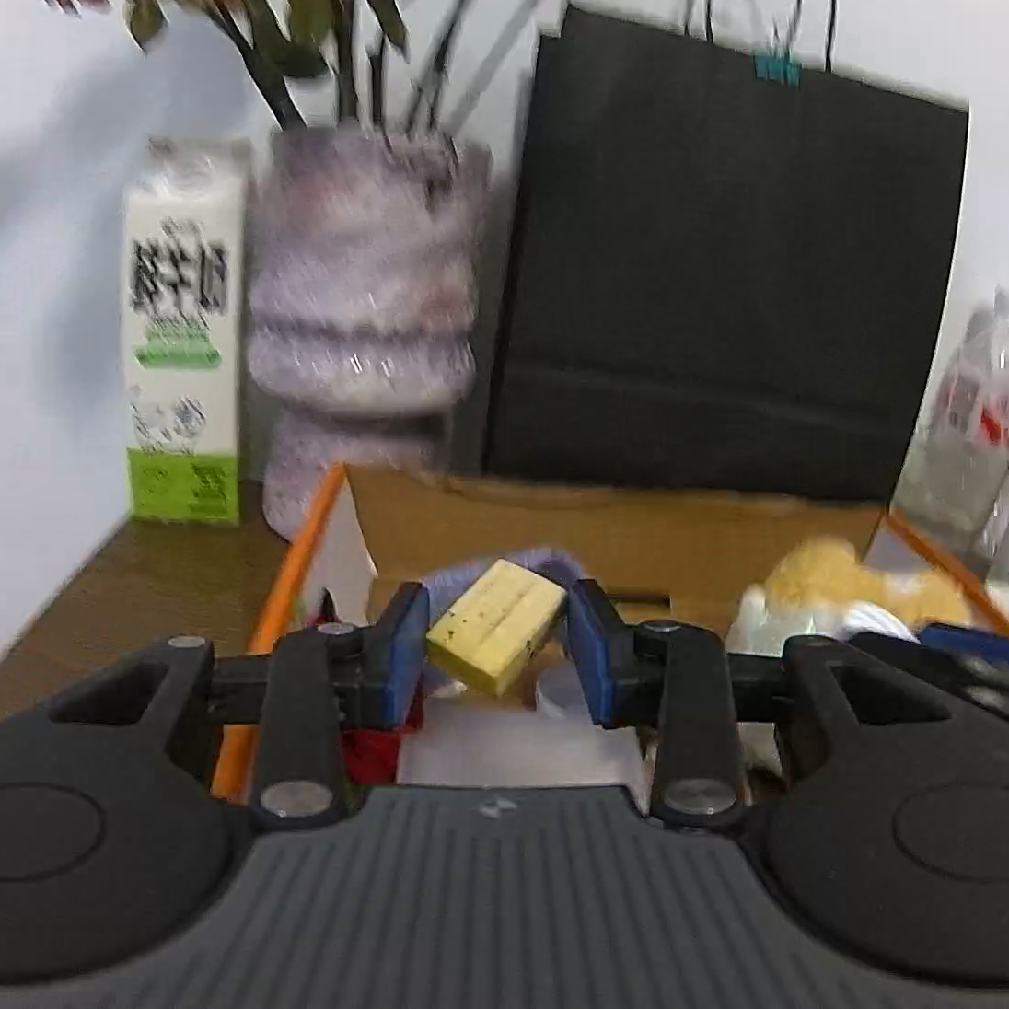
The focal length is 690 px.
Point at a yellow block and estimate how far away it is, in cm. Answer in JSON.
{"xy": [484, 641], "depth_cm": 13.6}
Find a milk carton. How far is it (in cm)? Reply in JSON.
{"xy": [187, 201], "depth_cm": 34.3}
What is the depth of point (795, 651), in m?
0.095
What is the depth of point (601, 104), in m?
0.329
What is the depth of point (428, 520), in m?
0.364
